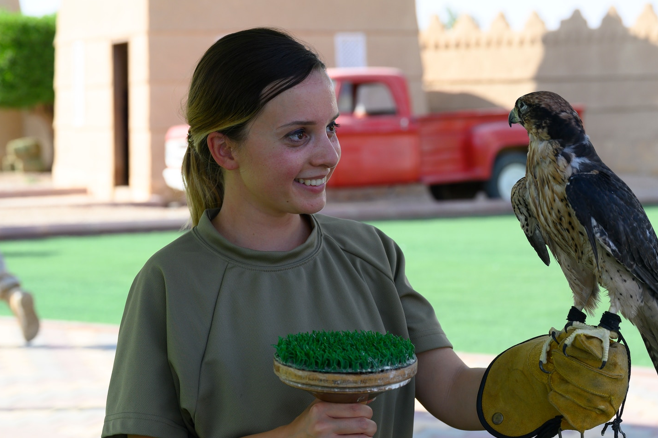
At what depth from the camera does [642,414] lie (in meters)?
4.88

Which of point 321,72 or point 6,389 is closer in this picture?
point 321,72

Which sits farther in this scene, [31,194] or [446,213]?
[31,194]

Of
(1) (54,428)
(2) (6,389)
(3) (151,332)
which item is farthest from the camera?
(2) (6,389)

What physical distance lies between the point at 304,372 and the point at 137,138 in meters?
17.1

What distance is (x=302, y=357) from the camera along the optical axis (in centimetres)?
159

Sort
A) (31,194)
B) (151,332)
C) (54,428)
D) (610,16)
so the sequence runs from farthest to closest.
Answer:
1. (610,16)
2. (31,194)
3. (54,428)
4. (151,332)

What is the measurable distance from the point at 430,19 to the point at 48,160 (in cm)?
1275

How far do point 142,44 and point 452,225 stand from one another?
7232 millimetres

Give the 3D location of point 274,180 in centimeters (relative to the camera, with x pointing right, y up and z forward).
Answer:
(-11, 8, 187)

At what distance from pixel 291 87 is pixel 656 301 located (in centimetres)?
90

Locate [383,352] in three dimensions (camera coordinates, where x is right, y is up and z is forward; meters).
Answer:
(0.09, -0.23, 1.61)

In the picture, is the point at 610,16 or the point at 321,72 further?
the point at 610,16

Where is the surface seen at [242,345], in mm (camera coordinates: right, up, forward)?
(-169, -248, 1833)

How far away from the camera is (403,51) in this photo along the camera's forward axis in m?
19.3

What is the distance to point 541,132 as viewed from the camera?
76.2 inches

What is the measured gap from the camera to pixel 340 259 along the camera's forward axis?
80.4 inches

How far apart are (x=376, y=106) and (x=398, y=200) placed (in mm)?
2213

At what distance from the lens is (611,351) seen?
1.83 metres

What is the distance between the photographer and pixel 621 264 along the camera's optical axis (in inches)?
75.5

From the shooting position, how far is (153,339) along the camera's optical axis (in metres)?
1.81

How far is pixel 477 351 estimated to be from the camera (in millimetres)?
6422

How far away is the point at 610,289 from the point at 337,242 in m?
0.60
